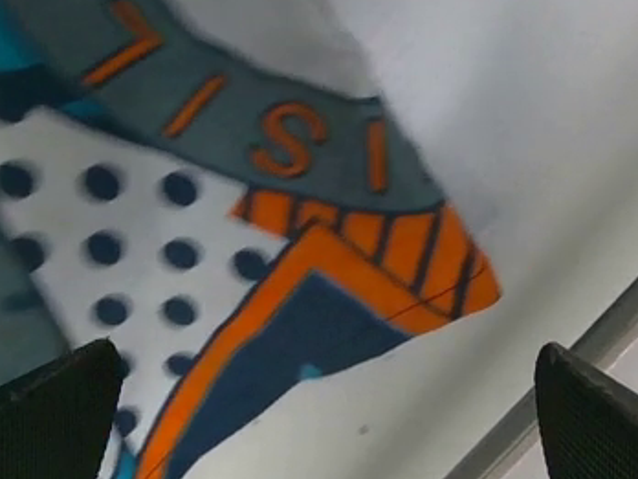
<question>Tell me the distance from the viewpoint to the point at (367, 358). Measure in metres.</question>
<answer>Approx. 0.224 m</answer>
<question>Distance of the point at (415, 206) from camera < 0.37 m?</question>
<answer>Yes</answer>
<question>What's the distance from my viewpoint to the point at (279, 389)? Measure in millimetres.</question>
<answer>Approx. 222 mm</answer>
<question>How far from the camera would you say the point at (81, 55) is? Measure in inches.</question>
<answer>Approx. 6.4 in</answer>
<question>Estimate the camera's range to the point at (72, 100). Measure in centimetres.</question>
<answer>Approx. 16.6 cm</answer>
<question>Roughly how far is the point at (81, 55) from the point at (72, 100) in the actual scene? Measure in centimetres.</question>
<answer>Approx. 1.0 cm</answer>
